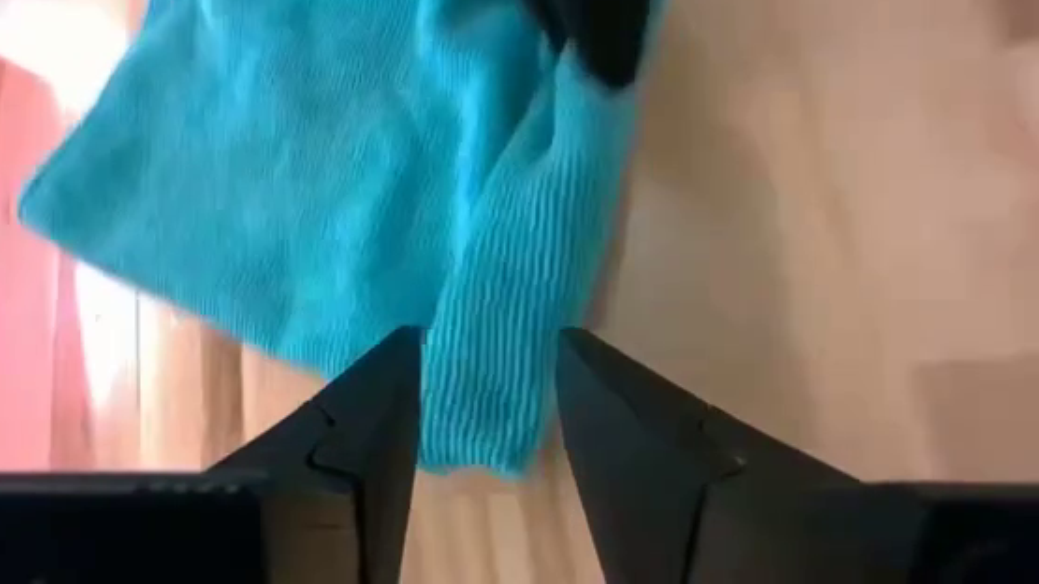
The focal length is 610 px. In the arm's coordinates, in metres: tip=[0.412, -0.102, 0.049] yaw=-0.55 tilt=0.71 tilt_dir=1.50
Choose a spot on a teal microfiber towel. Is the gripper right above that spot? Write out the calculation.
Teal microfiber towel: pixel (334, 171)
Where the gripper would land: (537, 370)
Offset right in the image: about -0.069 m
Offset up in the image: about 0.066 m
Image right, in the arm's axes = (cos(yaw), sin(yaw)) = (cos(-0.55), sin(-0.55)) = (0.853, -0.523)
Image up, in the arm's axes = (-sin(yaw), cos(yaw)) = (0.523, 0.853)
Move = offset right * image right + offset up * image up = -0.069 * (0.853, -0.523) + 0.066 * (0.523, 0.853) = (-0.024, 0.092) m
Target = tip + move = (0.412, -0.102) + (-0.024, 0.092) = (0.388, -0.010) m
Distance to move = sqrt((-0.024)^2 + 0.092^2) = 0.095 m
Lined up (within 0.02 m)? 0.095 >= 0.02, so no
